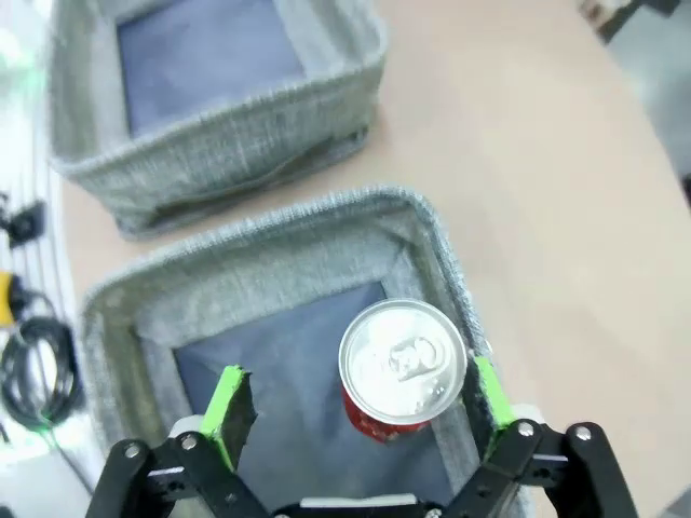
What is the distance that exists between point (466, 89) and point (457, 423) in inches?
10.88

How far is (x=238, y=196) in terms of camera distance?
0.280 m

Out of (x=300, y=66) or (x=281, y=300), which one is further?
(x=300, y=66)

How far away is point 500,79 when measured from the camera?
316 mm

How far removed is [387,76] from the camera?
12.38 inches

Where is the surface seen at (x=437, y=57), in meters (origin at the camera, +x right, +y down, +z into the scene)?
(0.083, -0.193, 0.319)

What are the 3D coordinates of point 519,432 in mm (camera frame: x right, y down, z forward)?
(45, 43, 90)

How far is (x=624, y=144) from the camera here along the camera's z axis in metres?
0.308

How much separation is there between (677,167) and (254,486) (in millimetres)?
1823

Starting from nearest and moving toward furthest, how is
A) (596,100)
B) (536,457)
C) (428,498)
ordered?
1. (536,457)
2. (428,498)
3. (596,100)

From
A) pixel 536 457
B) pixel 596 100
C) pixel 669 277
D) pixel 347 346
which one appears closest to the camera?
pixel 536 457

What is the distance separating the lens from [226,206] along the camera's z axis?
0.944 ft

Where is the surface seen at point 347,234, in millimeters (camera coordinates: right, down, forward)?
(0, -22, 265)

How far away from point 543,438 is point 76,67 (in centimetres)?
38.0

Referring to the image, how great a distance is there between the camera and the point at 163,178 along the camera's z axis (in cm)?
21.0

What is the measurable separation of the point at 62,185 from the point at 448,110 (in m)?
0.362

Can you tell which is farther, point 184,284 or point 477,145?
point 477,145

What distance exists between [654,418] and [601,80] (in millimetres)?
342

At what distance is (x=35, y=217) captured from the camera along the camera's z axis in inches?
16.90

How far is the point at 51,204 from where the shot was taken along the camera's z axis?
43.5 centimetres

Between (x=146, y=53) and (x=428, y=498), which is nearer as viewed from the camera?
(x=428, y=498)

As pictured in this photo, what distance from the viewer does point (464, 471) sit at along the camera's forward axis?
246mm

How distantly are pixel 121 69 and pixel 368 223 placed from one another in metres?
0.285
